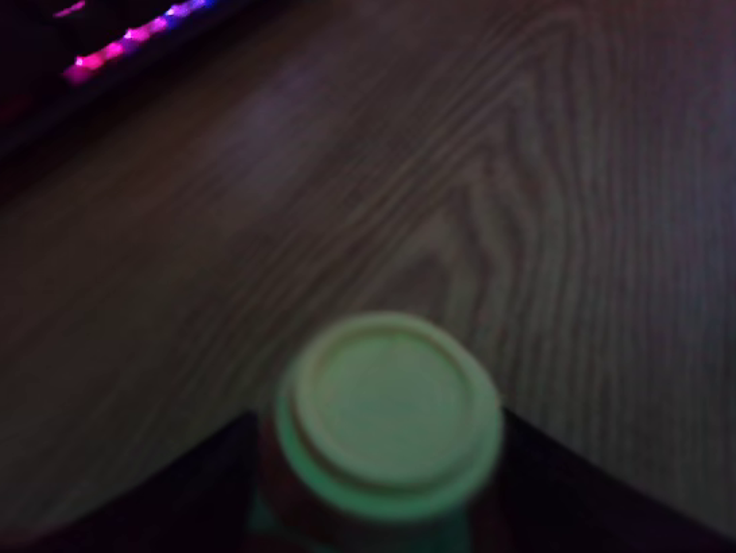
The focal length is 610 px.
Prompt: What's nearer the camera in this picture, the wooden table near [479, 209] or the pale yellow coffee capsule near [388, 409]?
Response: It's the pale yellow coffee capsule.

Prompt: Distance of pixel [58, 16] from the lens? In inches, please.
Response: Depth: 8.0in.

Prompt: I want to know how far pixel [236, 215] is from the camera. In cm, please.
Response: It's 18.8cm away.

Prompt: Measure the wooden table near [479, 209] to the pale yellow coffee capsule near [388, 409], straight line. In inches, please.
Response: 4.2in or so.

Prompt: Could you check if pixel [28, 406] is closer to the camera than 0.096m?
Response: nope

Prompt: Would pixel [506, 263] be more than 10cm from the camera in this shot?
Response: yep

